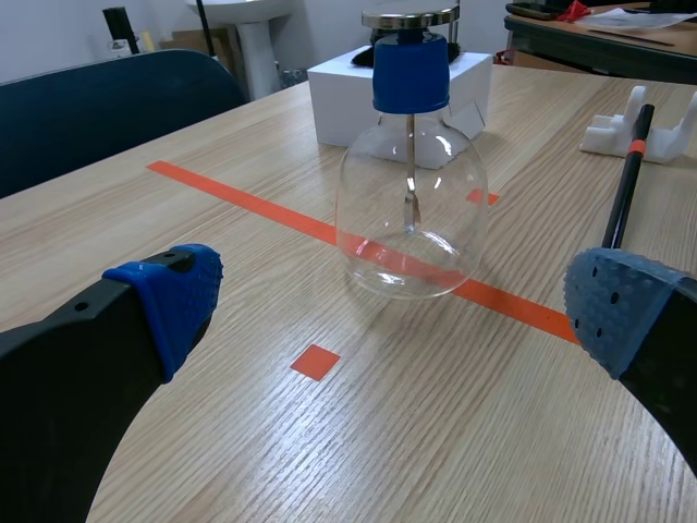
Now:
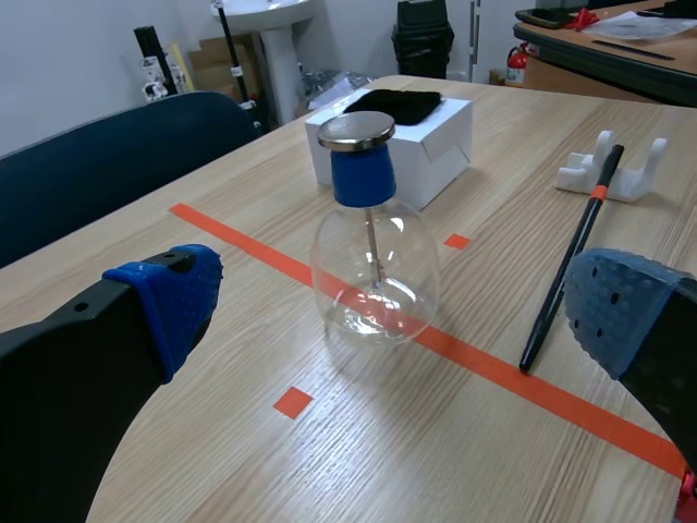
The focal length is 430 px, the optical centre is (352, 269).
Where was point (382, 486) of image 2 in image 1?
[444, 457]
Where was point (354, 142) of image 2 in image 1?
[410, 17]
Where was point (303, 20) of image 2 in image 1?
[281, 16]
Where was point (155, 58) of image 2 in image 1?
[125, 41]
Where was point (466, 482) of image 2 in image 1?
[550, 449]
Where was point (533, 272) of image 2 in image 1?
[575, 227]
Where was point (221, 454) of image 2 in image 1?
[226, 425]
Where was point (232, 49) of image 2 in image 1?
[209, 39]
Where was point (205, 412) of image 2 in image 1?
[202, 375]
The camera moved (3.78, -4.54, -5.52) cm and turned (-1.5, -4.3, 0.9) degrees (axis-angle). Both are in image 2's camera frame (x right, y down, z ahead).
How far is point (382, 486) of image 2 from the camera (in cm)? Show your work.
In image 1: (444, 457)
Lens distortion: small
With the camera's turn undone = (444, 457) rotated by (1.5, 4.3, -0.9) degrees = (480, 445)
Disparity in x = 480 - 382 = 98 px
Pixels from centre = 480 - 352 = 128 px
Depth = (focal length * move right - pixels from centre * move ahead) / disparity = (430 * 3.78 - 128 * (-5.52)) / 98 = (1625.4 - (-706.56)) / 98 = 2331.96 / 98 = 23.8 cm
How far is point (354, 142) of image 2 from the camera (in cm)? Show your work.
In image 1: (410, 17)
Lens distortion: small
With the camera's turn undone = (410, 17) rotated by (1.5, 4.3, -0.9) degrees = (440, -3)
Disparity in y = -3 - 142 = -145 px
Pixels from centre = -3 - 269 = -272 px
Depth = (focal length * move down - pixels from centre * move ahead) / disparity = (430 * (-4.54) - (-272) * (-5.52)) / (-145) = (-1952.2 - 1501.44) / (-145) = -3453.64 / (-145) = 23.8 cm
